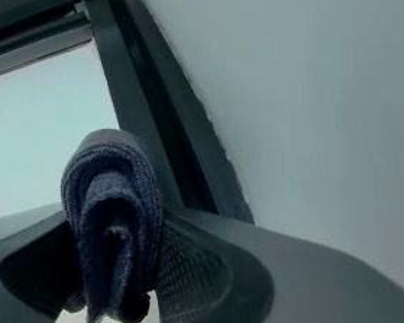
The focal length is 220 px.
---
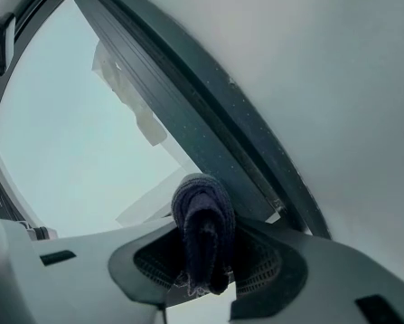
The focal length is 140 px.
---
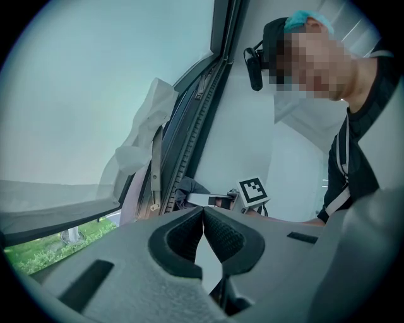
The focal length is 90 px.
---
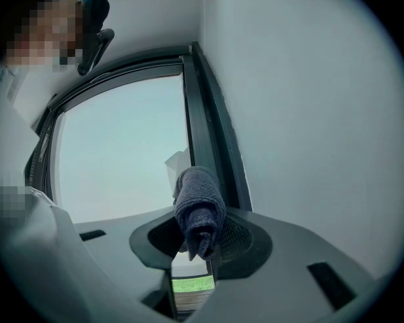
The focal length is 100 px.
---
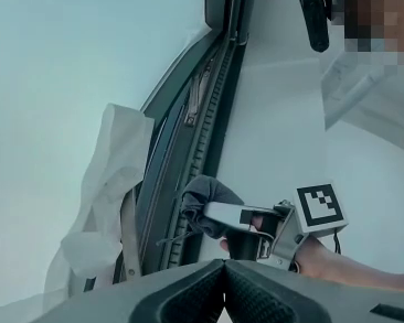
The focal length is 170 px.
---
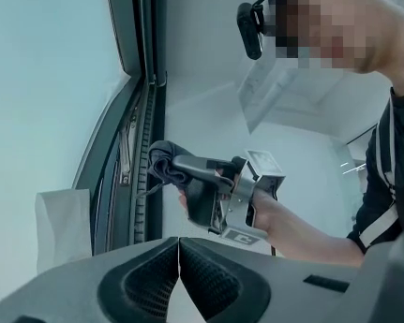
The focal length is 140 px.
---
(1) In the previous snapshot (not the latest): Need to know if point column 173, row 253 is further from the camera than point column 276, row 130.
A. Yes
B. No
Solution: B
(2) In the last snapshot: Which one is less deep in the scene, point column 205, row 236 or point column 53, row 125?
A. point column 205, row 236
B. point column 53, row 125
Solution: B
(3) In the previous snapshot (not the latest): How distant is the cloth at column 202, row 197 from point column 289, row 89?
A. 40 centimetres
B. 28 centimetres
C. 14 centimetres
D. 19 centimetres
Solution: A
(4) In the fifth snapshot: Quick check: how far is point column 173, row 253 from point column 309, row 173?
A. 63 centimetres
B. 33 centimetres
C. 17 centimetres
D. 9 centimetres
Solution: B
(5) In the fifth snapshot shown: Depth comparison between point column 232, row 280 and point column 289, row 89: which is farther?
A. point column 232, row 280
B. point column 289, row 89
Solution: B
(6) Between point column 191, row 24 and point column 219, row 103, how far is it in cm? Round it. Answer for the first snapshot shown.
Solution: 5 centimetres
